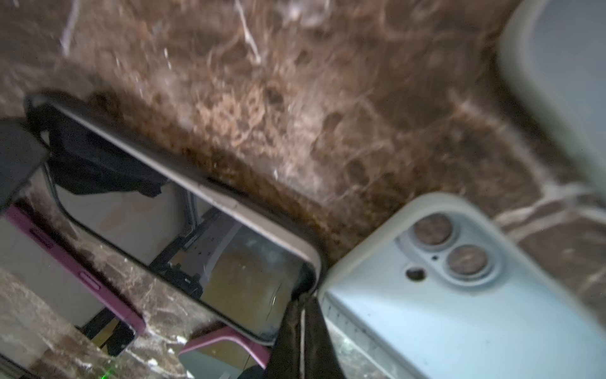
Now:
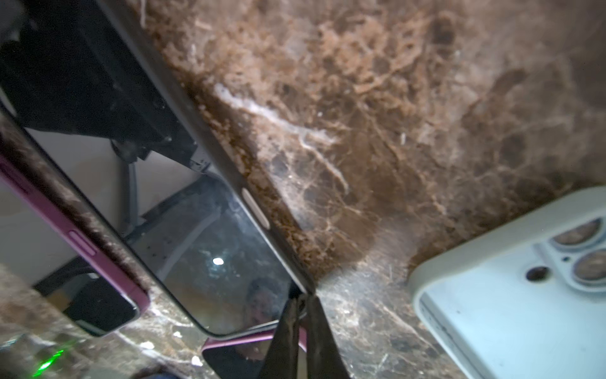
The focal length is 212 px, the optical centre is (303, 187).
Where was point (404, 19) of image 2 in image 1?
[246, 91]
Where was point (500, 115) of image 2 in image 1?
[336, 146]
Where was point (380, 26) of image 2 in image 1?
[233, 99]
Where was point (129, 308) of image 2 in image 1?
[130, 331]
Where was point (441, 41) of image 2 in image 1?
[275, 101]
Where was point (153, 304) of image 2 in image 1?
[148, 326]
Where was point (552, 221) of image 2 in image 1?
[392, 228]
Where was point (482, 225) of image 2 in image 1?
[359, 235]
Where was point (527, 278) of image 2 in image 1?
[409, 278]
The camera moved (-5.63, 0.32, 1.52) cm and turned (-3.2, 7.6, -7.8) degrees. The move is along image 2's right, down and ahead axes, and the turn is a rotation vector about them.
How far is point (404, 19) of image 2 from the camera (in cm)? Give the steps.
Match in image 1: (246, 91)
Lens distortion: small, but non-square pixels can throw off triangulation
Depth ≈ 6.1 cm
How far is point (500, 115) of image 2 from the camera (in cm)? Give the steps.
Match in image 1: (336, 146)
Lens distortion: small
Without the rotation = (336, 146) rotated by (3.2, -7.6, 7.8) degrees = (314, 137)
Shift in x = 314 − 500 = -186 px
Pixels from centre = 314 − 303 = 11 px
Depth = (focal length × move right − pixels from centre × move ahead) / shift = (212 × (-5.63) − 11 × 1.52) / (-186) = (-1193.56 − 16.72) / (-186) = -1210.28 / (-186) = 6.5 cm
